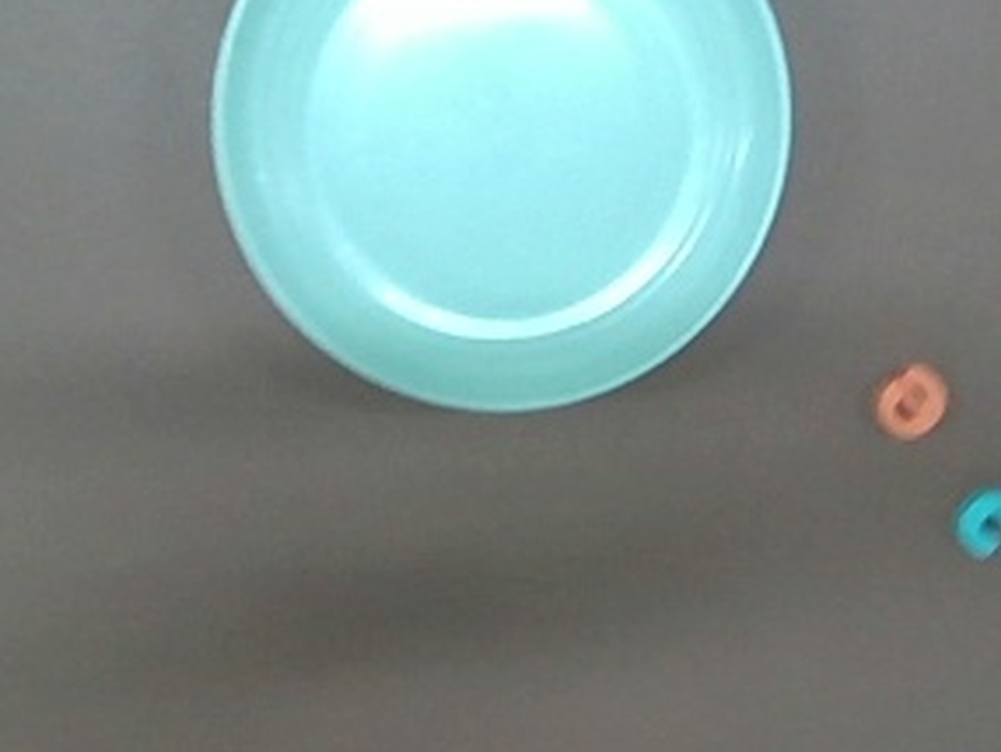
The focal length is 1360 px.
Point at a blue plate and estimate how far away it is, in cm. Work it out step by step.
Location: (509, 99)
Edge pixels: (215, 117), (789, 117)
Apparent size = 789 − 215 = 574 px
Physical size ≈ 19.8 cm
Distance from the camera = focal length × physical size ÷ apparent size = 1360 × 19.8 ÷ 574 = 46.9 cm
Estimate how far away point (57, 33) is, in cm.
47.4
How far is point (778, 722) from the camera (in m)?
0.550
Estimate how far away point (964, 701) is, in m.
0.553
